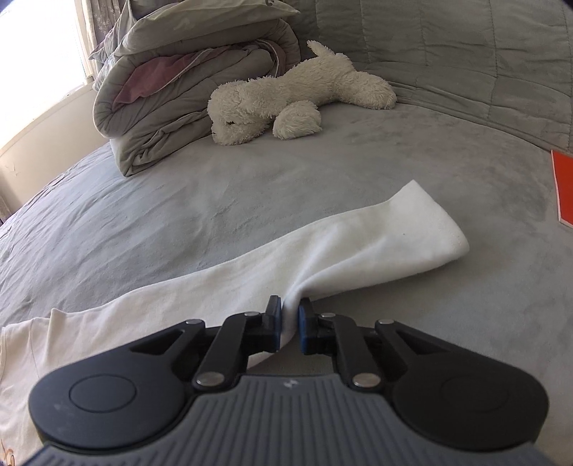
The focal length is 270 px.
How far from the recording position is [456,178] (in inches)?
9.22

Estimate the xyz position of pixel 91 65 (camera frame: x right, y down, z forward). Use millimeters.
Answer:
(-1614, -1408, 1362)

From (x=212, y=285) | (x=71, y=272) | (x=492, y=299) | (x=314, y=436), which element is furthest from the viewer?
(x=71, y=272)

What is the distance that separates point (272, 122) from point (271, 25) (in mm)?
353

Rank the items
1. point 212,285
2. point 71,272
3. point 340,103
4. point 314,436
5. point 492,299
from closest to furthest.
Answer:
1. point 314,436
2. point 492,299
3. point 212,285
4. point 71,272
5. point 340,103

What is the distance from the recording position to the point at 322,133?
37.1 cm

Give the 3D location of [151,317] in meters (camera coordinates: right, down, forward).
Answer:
(-0.110, 0.064, 0.188)

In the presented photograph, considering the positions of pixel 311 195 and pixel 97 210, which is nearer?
pixel 311 195

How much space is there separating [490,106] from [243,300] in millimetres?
433

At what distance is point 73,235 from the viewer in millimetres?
339

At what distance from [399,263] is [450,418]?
11.2 centimetres

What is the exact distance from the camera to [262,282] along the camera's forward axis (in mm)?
192

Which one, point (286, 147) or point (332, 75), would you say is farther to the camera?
point (332, 75)

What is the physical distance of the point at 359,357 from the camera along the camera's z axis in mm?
66

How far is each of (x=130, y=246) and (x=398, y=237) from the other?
0.273 m

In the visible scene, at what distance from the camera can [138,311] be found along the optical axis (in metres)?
0.194

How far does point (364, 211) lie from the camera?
212 millimetres

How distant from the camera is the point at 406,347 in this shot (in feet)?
0.219

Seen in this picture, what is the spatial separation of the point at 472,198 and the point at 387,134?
0.167m

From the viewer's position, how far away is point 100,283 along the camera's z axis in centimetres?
23.1

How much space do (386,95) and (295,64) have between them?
356 mm

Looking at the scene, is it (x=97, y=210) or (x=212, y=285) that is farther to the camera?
(x=97, y=210)

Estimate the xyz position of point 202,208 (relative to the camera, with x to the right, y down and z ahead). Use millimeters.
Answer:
(-97, -34, 289)
